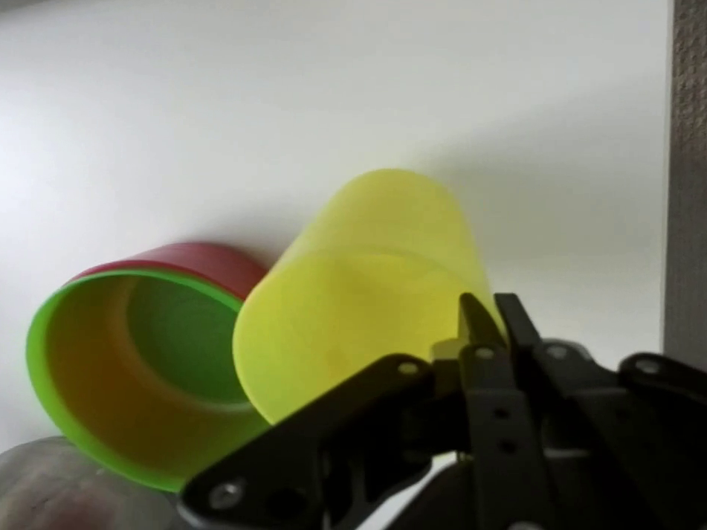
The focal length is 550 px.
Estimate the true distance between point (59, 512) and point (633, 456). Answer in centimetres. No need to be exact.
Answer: 30 cm
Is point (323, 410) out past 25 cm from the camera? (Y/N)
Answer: N
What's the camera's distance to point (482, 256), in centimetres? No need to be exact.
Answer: 24 cm
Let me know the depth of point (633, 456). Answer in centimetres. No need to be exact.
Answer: 8 cm
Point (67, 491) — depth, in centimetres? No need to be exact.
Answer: 30 cm
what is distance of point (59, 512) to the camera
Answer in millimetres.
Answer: 289 mm
